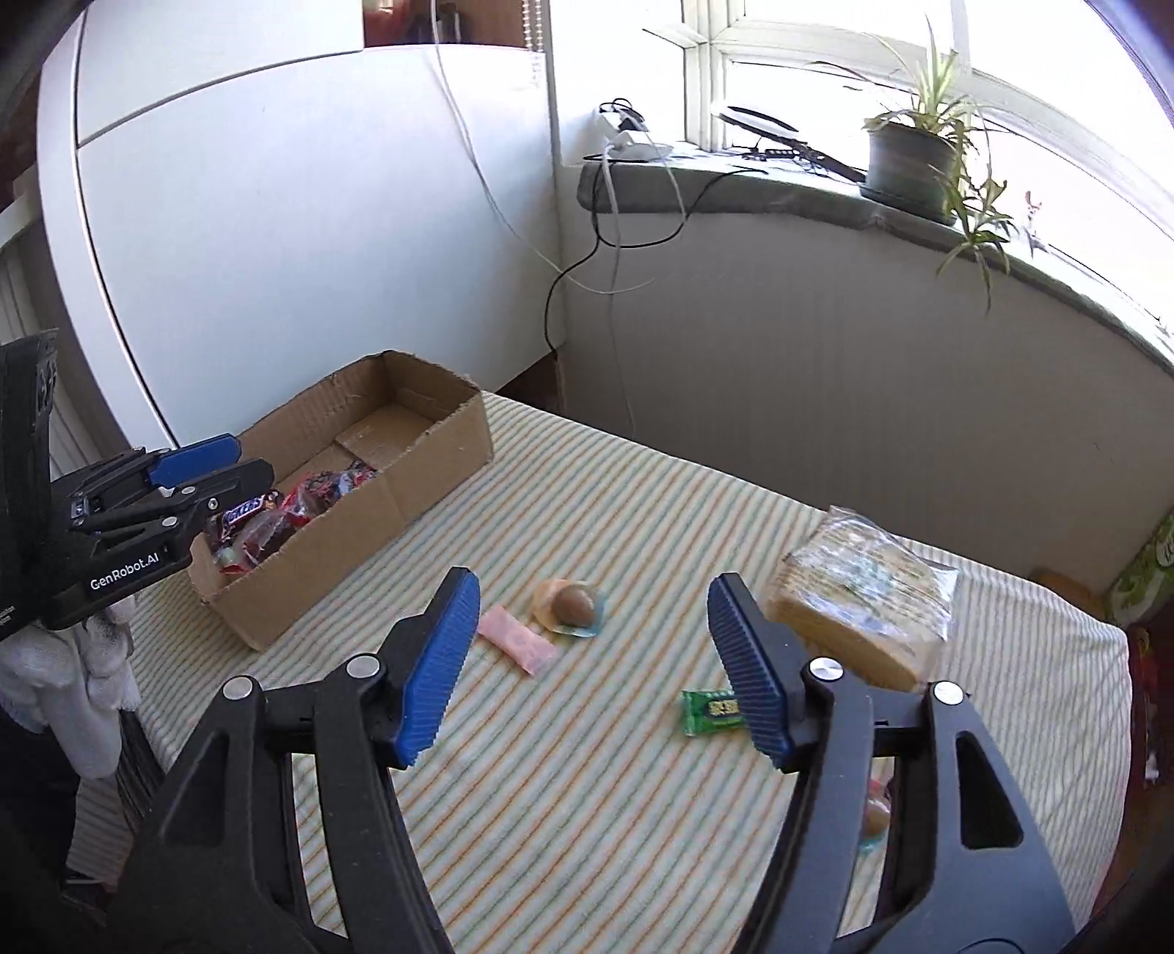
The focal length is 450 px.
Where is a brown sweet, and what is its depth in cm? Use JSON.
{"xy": [572, 604], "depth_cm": 25.0}
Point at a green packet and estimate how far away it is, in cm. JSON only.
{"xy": [703, 710], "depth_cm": 20.4}
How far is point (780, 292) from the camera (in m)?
0.52
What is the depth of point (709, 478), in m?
0.34
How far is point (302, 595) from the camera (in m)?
0.24
